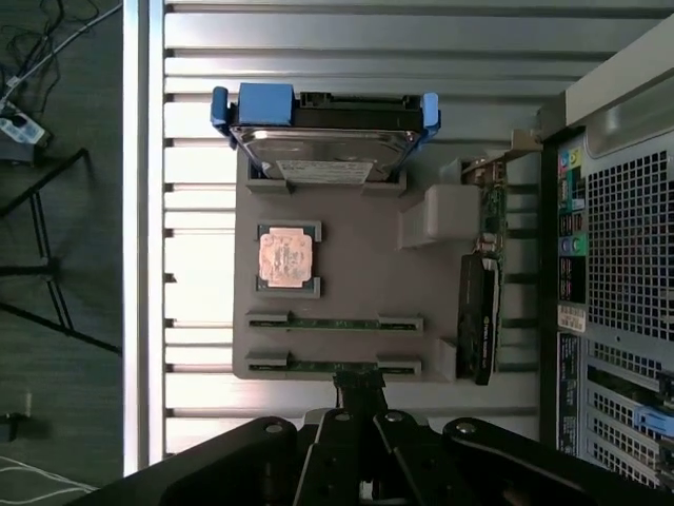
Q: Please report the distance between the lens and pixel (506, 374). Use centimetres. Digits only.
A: 36.8
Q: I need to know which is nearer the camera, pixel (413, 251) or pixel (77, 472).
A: pixel (413, 251)
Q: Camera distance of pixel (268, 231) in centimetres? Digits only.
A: 34.5
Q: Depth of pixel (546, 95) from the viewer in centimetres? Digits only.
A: 36.8
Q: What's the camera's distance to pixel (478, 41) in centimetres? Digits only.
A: 36.8
